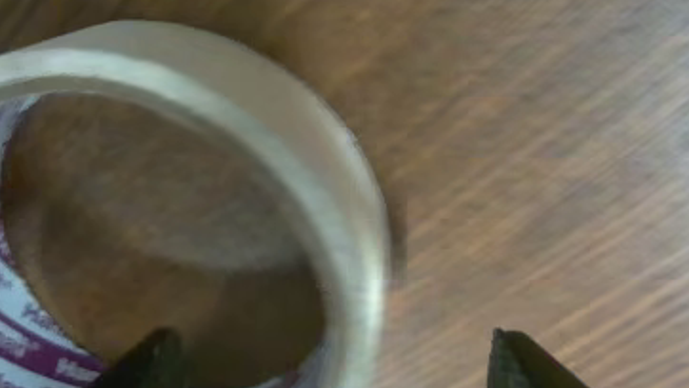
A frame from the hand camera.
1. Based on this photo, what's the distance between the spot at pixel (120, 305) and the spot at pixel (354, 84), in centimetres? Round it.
Roughly 7 cm.
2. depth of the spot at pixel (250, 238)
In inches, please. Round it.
Around 5 in.
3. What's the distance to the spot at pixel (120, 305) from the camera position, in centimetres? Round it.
Approximately 14 cm.
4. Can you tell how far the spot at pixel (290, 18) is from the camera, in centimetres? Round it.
I'd estimate 10 cm.
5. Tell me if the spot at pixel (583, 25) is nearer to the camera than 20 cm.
yes
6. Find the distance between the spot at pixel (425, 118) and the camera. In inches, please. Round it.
4 in.
